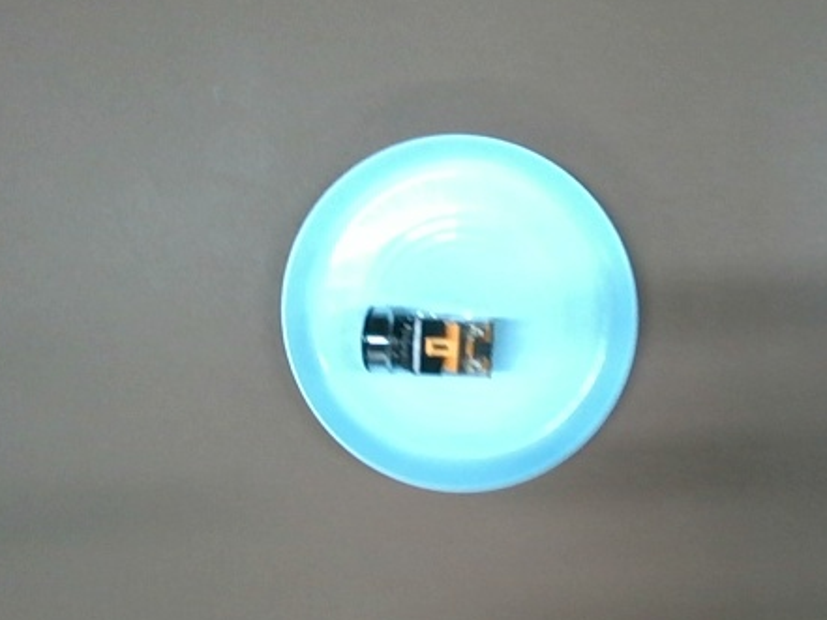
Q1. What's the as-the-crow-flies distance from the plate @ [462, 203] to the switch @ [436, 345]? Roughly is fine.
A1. The estimated distance from the switch to the plate is 78mm.

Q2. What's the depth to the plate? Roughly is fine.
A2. The image puts the plate at a depth of 378mm.

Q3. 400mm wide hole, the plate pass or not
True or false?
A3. true

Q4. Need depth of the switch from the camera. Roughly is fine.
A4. Looking through the camera, the switch is about 363mm away.

